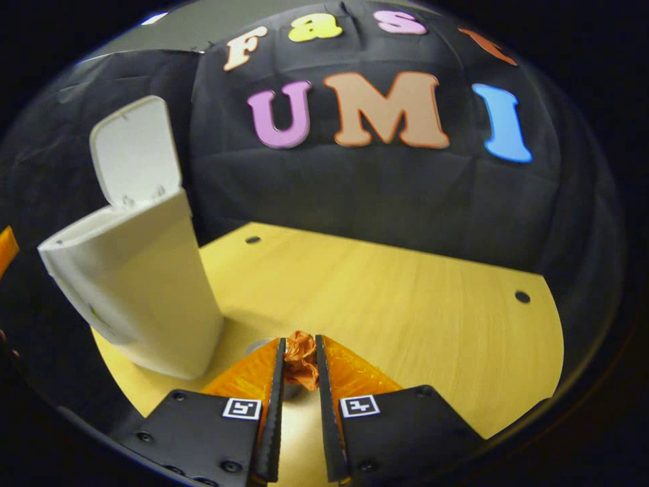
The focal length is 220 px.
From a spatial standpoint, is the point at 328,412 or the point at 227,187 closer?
the point at 328,412

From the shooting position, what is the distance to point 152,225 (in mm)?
174

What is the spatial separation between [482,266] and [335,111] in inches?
26.62

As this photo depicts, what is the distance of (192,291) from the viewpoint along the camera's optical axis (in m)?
0.247

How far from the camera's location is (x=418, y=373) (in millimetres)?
244

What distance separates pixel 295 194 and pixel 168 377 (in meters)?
0.731

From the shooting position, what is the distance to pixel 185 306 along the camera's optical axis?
0.227 meters

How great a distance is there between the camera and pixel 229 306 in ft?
1.286

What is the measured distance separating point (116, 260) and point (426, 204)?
68.8 cm

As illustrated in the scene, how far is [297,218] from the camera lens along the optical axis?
2.702 ft

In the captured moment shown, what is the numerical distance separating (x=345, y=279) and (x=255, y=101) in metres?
0.847

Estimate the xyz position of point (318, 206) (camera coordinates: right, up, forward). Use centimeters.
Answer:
(-2.0, 14.7, 76.8)

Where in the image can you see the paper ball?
(301, 355)

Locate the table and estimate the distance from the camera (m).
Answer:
(409,304), 0.390 m

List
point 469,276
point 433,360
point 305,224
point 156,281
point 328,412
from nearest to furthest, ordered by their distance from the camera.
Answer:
point 328,412 → point 156,281 → point 433,360 → point 469,276 → point 305,224

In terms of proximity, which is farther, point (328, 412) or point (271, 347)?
point (271, 347)

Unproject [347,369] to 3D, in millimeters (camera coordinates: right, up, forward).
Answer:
(14, -70, 94)

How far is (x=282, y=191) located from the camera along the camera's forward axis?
80.7 centimetres

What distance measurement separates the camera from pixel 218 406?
0.050m
